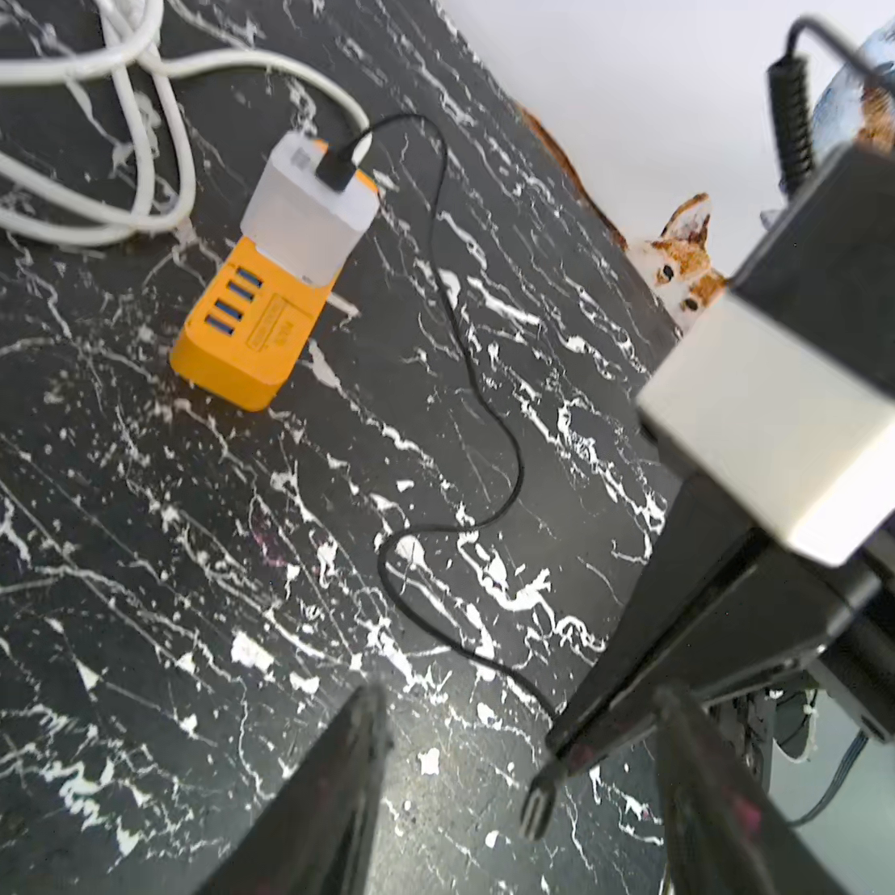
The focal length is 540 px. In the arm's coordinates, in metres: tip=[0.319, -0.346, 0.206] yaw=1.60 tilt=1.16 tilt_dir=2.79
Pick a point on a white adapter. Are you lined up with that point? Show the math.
White adapter: at (308, 201)
Going straight down, the gripper lands at: (222, 740)
Error right in the image ≈ -0.037 m (measured parallel to the ground, though from here the point appears right of the landing spot)
Error up in the image ≈ 0.201 m
Image right, in the arm's axes = (cos(yaw), sin(yaw)) = (cos(1.60), sin(1.60)) = (-0.029, 1.000)
Image up, in the arm's axes = (-sin(yaw), cos(yaw)) = (-1.000, -0.029)
Move = error right · image right + error up · image up = -0.037 · (-0.029, 1.000) + 0.201 · (-1.000, -0.029) = (-0.200, -0.043) m
New position = tip + move = (0.319, -0.346) + (-0.200, -0.043) = (0.119, -0.389) m
Distance to move = √((-0.200)² + (-0.043)²) = 0.205 m
Lined up (within 0.02 m)? 0.205 ≥ 0.02, so no
